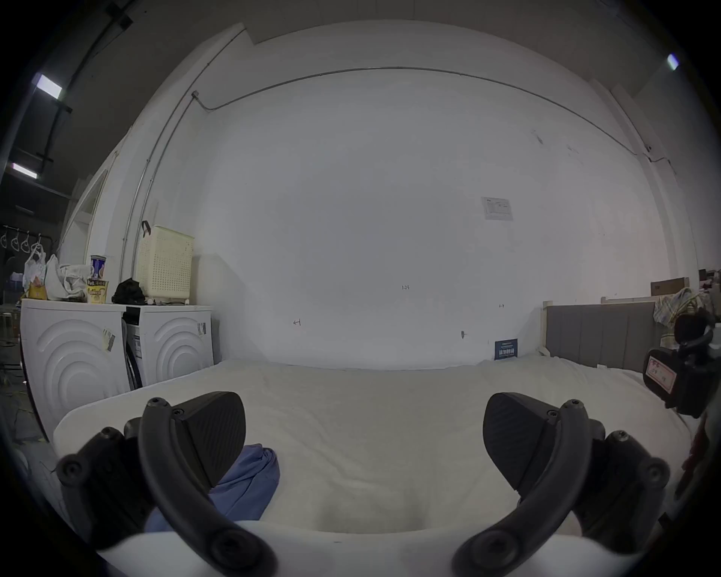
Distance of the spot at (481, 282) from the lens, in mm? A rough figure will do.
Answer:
1153
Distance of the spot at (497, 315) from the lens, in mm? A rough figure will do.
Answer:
1126
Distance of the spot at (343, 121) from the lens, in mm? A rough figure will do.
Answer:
1342
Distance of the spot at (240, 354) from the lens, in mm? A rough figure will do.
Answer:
1272
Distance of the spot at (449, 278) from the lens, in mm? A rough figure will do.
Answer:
1176
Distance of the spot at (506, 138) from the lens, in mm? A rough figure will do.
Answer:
1182
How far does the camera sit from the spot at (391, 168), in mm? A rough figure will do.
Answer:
1264
